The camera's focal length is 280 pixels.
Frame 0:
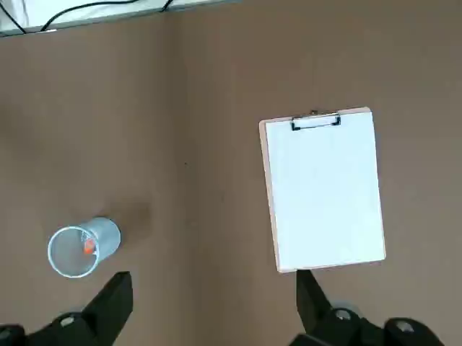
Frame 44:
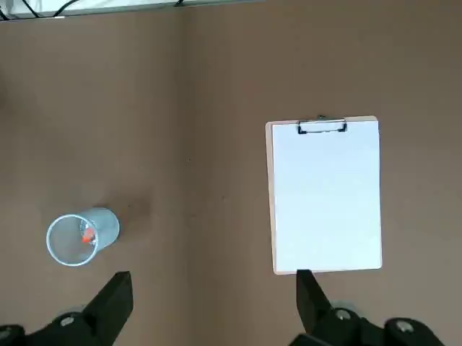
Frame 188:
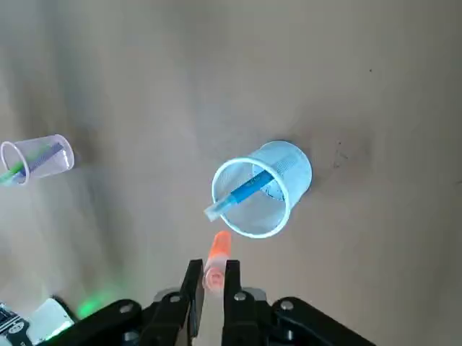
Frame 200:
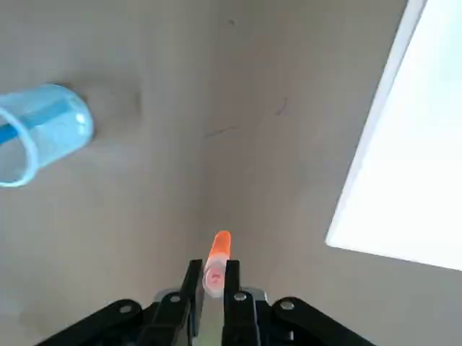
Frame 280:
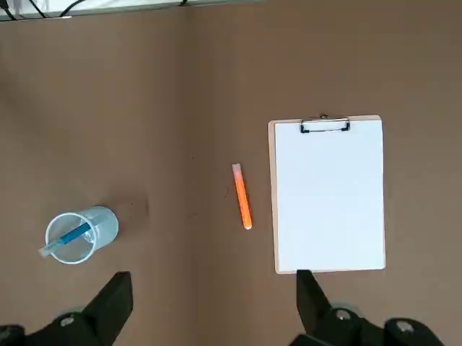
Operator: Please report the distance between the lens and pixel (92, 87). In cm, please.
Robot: Close to 56.5 cm.
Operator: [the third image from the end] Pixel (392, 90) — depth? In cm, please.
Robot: The camera is 28.5 cm from pixel (392, 90).
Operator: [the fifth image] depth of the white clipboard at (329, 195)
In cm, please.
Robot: Somewhere near 56.0 cm.
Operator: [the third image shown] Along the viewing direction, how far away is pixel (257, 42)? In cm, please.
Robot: 33.5 cm from the camera.
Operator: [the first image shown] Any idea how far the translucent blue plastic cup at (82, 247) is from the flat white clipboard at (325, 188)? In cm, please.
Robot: Approximately 49.2 cm.
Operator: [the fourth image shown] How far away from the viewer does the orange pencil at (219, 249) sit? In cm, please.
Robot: 17.5 cm, roughly.
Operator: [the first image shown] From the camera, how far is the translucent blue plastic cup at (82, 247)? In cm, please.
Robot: About 53.8 cm from the camera.
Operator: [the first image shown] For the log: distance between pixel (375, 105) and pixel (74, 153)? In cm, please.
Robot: I get 61.4 cm.
